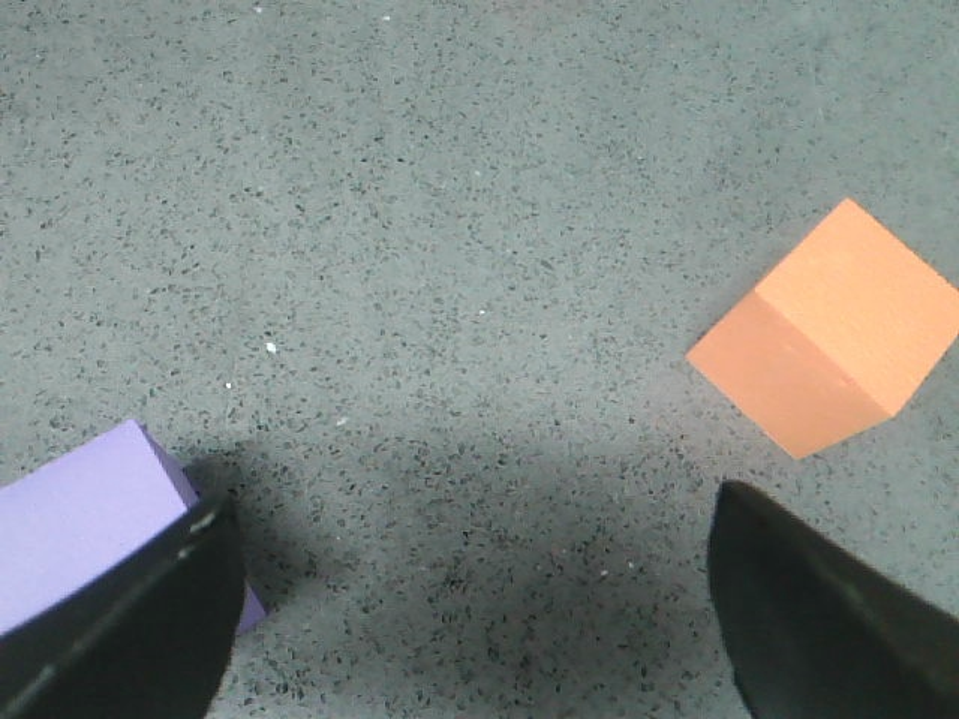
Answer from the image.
> A person stands in front of the camera, facing it. Which of their hands, right or left, is nearer to the orange cube near (833, 340)?
A: left B: right
A
> Seen from the camera, does reaching the orange cube near (833, 340) from its right put the hand between the block near (78, 516) and the orange cube near (833, 340)?
A: no B: yes
A
